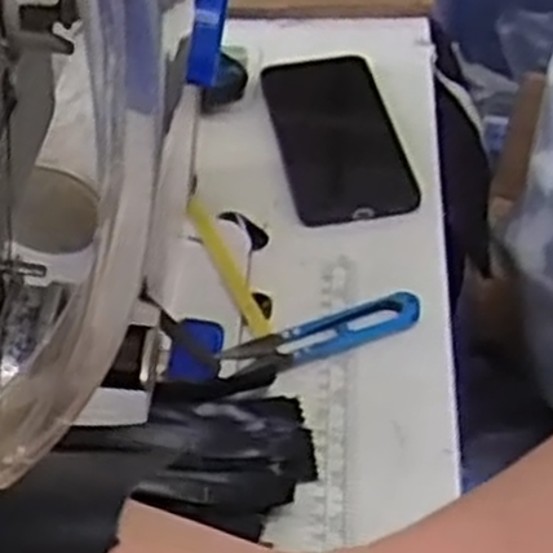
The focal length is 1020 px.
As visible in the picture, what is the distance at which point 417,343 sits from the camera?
56.2 centimetres

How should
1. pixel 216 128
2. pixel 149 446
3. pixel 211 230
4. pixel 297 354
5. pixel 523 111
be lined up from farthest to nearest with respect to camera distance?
1. pixel 523 111
2. pixel 216 128
3. pixel 211 230
4. pixel 297 354
5. pixel 149 446

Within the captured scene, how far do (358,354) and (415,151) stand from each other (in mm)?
166

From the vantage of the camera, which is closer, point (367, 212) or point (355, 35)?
point (367, 212)

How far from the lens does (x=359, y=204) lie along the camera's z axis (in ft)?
2.077

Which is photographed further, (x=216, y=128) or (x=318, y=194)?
(x=216, y=128)

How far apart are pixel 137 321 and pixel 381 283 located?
0.445m

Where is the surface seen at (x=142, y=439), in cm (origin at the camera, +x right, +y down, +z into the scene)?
(-6.3, 7.7, 48.0)

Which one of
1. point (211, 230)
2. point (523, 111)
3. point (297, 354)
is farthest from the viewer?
point (523, 111)

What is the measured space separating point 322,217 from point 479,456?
280mm

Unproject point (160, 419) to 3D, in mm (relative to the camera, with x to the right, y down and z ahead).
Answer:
(-55, 68, 488)

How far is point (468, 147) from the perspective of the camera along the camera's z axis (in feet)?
2.277

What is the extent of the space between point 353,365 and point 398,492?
8.0 cm

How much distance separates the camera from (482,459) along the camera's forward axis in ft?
2.636

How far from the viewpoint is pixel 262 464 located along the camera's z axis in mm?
495

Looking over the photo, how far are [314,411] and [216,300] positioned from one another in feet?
0.407

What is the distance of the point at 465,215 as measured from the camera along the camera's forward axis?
2.156 feet

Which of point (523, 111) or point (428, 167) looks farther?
point (523, 111)

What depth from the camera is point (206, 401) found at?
508mm

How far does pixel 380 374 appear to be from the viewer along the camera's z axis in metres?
0.548

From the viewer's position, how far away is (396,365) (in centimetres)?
55.1

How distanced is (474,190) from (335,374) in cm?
18.5

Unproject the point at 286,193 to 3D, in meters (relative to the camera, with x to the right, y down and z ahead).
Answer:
(0.006, -0.051, 0.633)
